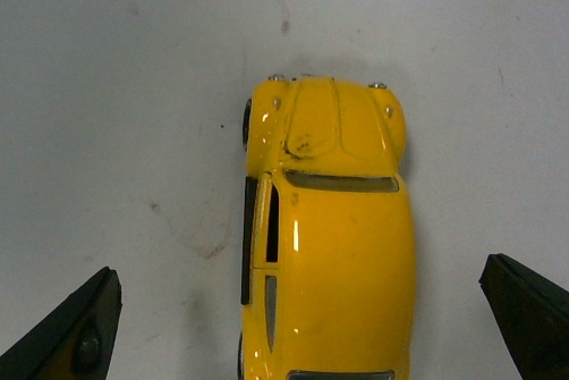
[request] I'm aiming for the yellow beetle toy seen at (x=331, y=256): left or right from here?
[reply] right
